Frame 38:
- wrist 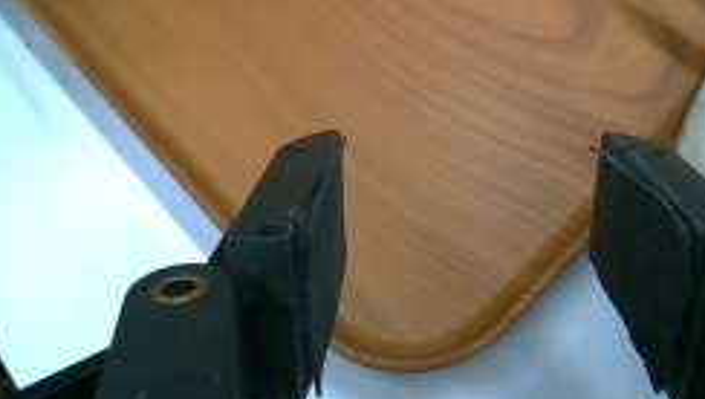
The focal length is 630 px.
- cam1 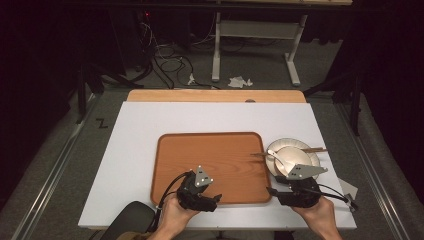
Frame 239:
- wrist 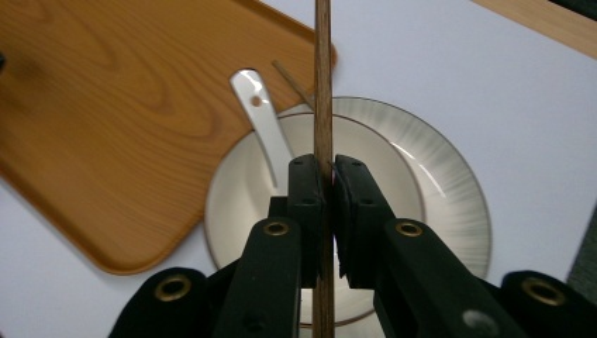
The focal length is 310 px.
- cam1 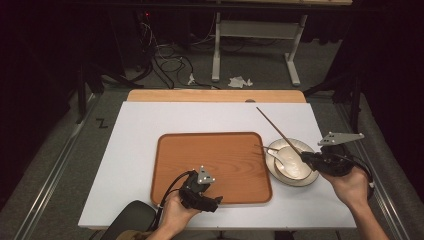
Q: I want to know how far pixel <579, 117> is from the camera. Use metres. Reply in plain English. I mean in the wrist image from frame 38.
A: The camera is 0.185 metres from pixel <579, 117>.
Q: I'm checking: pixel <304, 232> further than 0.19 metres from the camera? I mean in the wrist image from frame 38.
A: no
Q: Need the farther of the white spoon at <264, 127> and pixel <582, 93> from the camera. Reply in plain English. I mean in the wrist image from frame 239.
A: That would be pixel <582, 93>.
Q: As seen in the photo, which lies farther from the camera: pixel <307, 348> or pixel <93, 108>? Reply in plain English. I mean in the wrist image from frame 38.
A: I'd go with pixel <93, 108>.
